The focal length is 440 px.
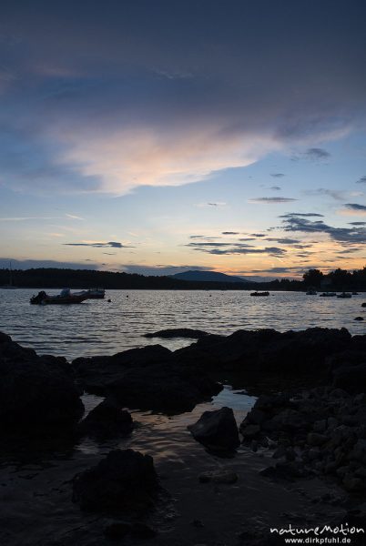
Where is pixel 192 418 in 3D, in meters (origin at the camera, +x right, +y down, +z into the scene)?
(0.28, 4.28, 12.85)

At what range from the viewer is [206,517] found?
22.5 feet

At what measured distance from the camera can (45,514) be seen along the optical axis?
687cm

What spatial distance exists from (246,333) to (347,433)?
643 inches

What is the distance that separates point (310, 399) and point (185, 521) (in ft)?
28.2

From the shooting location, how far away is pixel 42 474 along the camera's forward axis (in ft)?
27.9

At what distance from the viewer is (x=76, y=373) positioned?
19047 millimetres

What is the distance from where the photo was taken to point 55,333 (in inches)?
1515

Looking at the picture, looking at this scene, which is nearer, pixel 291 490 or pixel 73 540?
pixel 73 540

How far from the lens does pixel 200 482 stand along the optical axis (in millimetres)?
8141

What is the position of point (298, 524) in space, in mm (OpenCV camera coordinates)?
(1740, 3804, 6590)

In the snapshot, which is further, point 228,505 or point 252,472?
point 252,472

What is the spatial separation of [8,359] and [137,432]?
541 centimetres

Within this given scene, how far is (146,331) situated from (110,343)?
9799 millimetres

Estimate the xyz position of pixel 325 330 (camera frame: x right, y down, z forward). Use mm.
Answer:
(7980, 3238, 24422)

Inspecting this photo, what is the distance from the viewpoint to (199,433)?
34.6 ft

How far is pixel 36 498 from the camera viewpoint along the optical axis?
7.45 meters

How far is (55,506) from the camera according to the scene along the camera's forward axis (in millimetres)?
7137

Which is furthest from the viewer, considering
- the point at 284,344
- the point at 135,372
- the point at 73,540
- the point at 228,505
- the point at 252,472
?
the point at 284,344

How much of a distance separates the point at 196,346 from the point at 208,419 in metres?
13.9

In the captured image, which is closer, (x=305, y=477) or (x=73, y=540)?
(x=73, y=540)

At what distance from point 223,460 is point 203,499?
1902 mm

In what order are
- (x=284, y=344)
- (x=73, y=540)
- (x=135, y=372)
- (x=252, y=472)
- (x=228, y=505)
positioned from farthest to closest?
(x=284, y=344)
(x=135, y=372)
(x=252, y=472)
(x=228, y=505)
(x=73, y=540)
